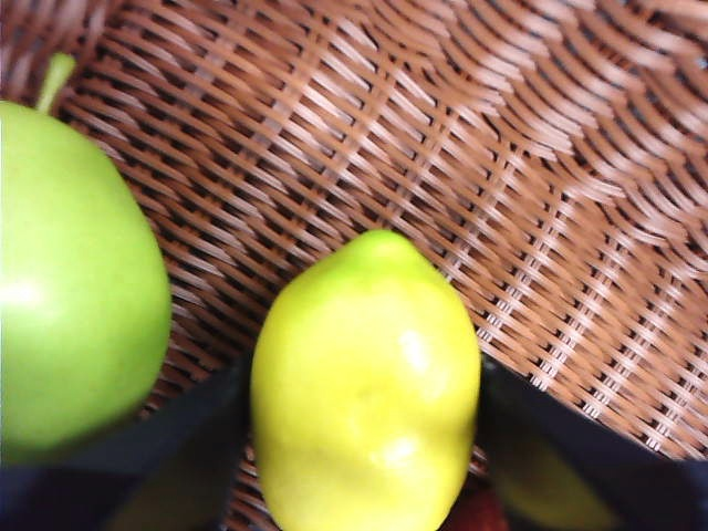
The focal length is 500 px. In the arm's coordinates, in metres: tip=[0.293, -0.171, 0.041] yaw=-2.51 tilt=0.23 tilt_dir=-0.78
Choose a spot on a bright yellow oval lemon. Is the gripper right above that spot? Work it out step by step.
Bright yellow oval lemon: at (364, 383)
Spot straight below the gripper: (362, 367)
Offset right in the image ≈ 0.002 m
Offset up in the image ≈ 0.007 m (measured parallel to the ground, though from here the point appears below the landing spot)
Image right, in the arm's axes = (cos(yaw), sin(yaw)) = (cos(-2.51), sin(-2.51)) = (-0.807, -0.590)
Image up, in the arm's axes = (-sin(yaw), cos(yaw)) = (0.590, -0.807)
Move = offset right * image right + offset up * image up = 0.002 * (-0.807, -0.590) + 0.007 * (0.590, -0.807) = (0.003, -0.007) m
Target = tip + move = (0.293, -0.171) + (0.003, -0.007) = (0.296, -0.178) m
Length of the move = sqrt(0.003^2 + (-0.007)^2) = 0.008 m
Lined up (within 0.02 m)? 0.008 < 0.02, so yes
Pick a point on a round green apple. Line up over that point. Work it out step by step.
Round green apple: at (73, 276)
Spot straight below the gripper: (362, 367)
Offset right in the image ≈ -0.053 m
Offset up in the image ≈ 0.030 m
Image right, in the arm's axes = (cos(yaw), sin(yaw)) = (cos(-2.51), sin(-2.51)) = (-0.807, -0.590)
Image up, in the arm's axes = (-sin(yaw), cos(yaw)) = (0.590, -0.807)
Move = offset right * image right + offset up * image up = -0.053 * (-0.807, -0.590) + 0.030 * (0.590, -0.807) = (0.060, 0.007) m
Target = tip + move = (0.293, -0.171) + (0.060, 0.007) = (0.353, -0.164) m
Length of the move = sqrt(0.060^2 + 0.007^2) = 0.060 m
Lined up before the move (within 0.02 m)? 0.060 >= 0.02, so no
